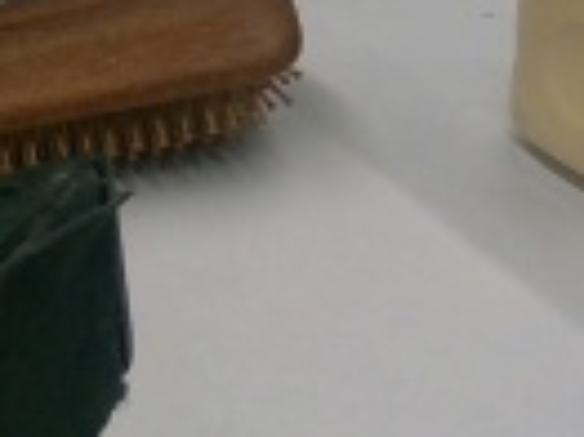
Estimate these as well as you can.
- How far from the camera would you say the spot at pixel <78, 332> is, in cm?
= 8
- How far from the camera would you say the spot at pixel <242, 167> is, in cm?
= 33
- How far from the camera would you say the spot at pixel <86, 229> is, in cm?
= 8
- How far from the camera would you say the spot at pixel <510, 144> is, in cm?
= 34
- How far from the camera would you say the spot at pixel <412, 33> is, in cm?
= 41
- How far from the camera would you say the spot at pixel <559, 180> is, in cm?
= 32
